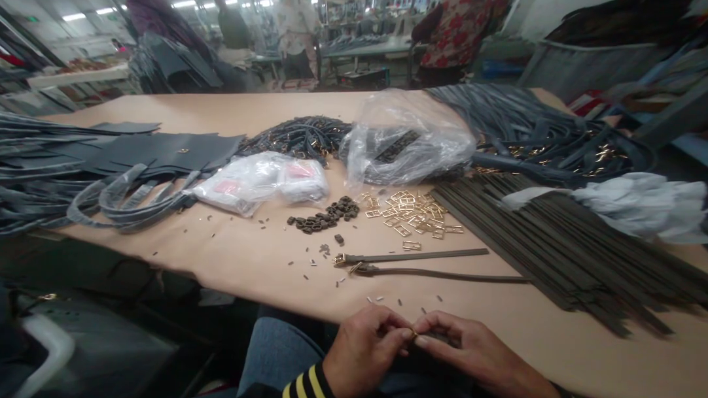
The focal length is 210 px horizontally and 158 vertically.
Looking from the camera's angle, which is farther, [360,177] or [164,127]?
[164,127]

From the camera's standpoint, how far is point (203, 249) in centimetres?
35.7

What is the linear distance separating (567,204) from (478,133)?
1.335 ft

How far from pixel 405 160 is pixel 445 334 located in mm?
400

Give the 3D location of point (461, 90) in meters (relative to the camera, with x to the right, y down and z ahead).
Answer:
(0.417, -0.576, 0.962)

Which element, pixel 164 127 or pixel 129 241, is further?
pixel 164 127

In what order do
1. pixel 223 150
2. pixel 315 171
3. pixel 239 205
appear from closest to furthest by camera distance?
pixel 239 205, pixel 315 171, pixel 223 150

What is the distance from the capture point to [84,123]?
46.74 inches

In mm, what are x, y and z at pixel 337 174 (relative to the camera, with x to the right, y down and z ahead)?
(-48, -87, 558)

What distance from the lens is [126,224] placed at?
372 mm

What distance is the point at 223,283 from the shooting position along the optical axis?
30.9cm

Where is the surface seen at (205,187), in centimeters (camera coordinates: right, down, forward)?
(-35.7, -3.9, 45.2)

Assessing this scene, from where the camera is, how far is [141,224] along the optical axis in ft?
1.260

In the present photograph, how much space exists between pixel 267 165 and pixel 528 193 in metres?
0.511

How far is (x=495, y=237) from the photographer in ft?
1.274

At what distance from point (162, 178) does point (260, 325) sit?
57.1 centimetres

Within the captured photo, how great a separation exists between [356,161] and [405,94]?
0.570 ft

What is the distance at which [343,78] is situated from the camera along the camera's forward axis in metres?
2.188

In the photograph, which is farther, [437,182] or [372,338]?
[437,182]

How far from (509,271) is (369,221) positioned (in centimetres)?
23.3

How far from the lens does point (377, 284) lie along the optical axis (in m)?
0.319

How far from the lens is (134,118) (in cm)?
125.1

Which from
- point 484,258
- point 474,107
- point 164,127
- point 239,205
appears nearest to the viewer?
point 484,258
